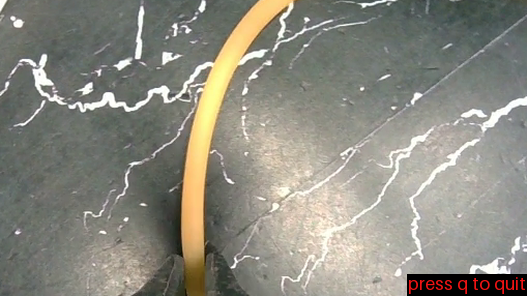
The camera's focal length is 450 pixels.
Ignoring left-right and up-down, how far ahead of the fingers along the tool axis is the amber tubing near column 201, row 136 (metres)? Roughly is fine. Roughly 0.03 m ahead of the tips.
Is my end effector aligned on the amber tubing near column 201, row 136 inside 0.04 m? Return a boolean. true
